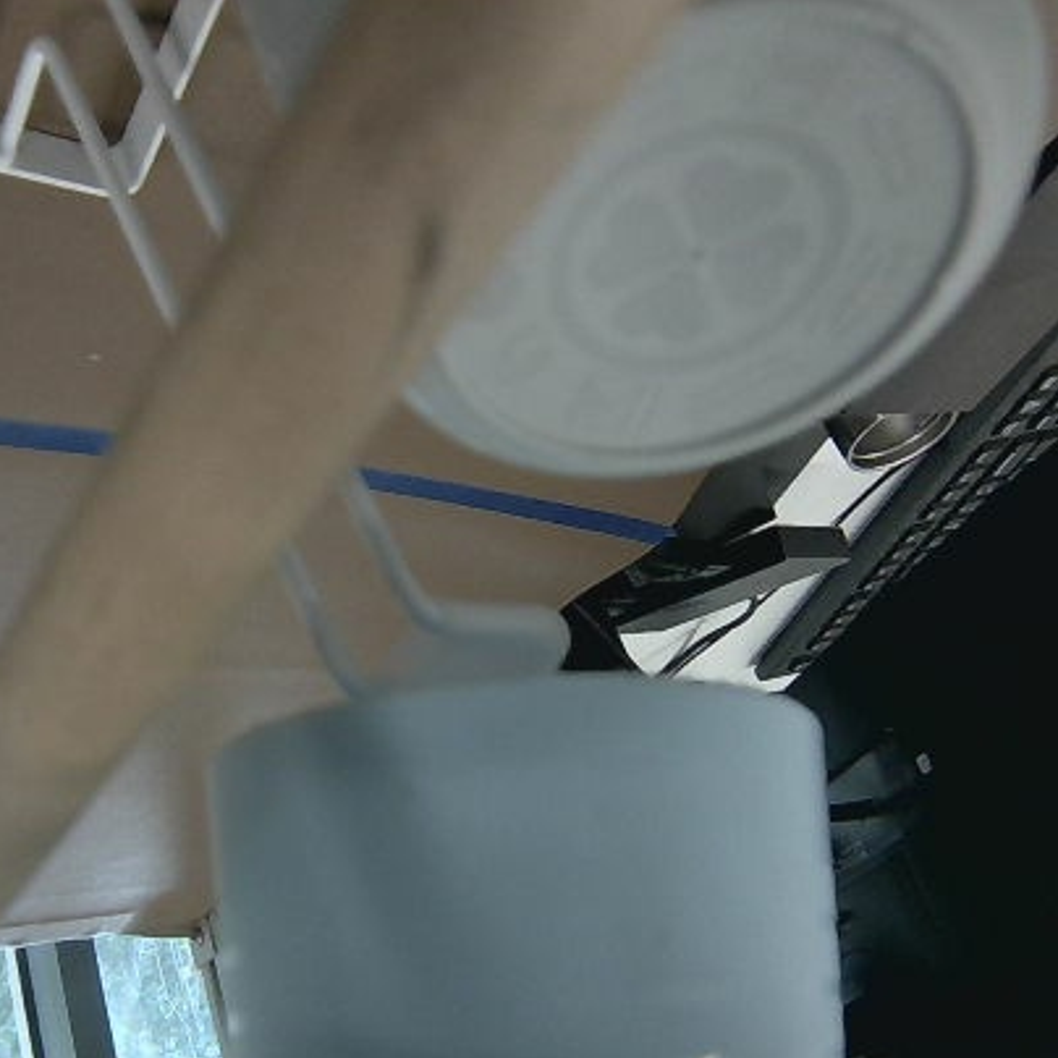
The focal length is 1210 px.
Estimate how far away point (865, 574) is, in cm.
80.8
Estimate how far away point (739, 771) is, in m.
0.110
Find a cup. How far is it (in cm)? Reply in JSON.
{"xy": [527, 925], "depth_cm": 9.9}
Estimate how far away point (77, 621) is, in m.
0.084
